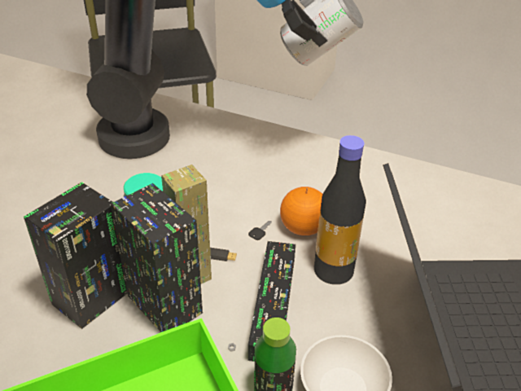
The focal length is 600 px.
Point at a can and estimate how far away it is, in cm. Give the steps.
Pixel: (330, 22)
Edges: (307, 7), (335, 46)
Apparent span = sqrt((335 - 307)^2 + (46 - 7)^2) = 48 px
True span ≈ 7.2 cm
Distance from the camera = focal length * true span / apparent span = 600 * 7.2 / 48 = 90.0 cm
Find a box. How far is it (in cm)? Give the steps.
Pixel: (272, 289)
Edges: (257, 299), (287, 305)
Apparent span = sqrt((287 - 257)^2 + (305 - 299)^2) = 31 px
True span ≈ 4.1 cm
Distance from the camera = focal length * true span / apparent span = 600 * 4.1 / 31 = 79.4 cm
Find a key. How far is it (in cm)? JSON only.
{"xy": [259, 231], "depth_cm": 94.6}
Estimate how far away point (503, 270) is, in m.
0.880
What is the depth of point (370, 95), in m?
2.937
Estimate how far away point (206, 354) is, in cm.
75.1
